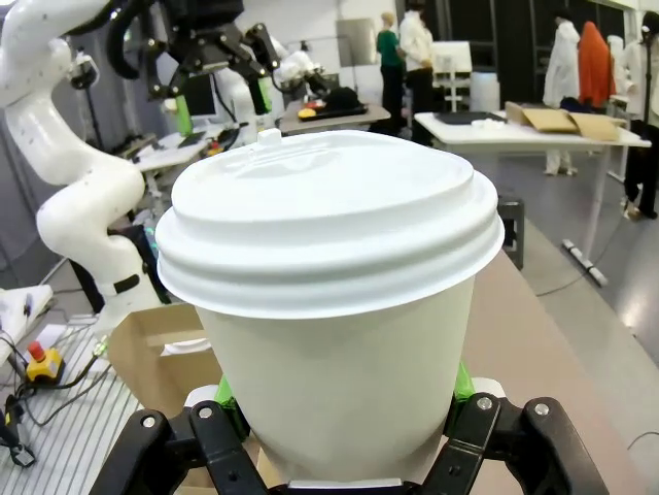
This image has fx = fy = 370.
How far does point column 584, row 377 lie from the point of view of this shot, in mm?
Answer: 395mm or so.
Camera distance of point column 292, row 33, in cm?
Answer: Estimated at 528.8cm.
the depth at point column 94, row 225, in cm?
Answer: It's about 59.4cm away.
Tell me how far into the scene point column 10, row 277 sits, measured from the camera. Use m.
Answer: Estimated at 2.530m.
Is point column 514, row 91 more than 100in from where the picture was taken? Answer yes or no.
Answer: Yes.
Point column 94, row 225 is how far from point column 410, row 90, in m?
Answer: My estimate is 4.007m.
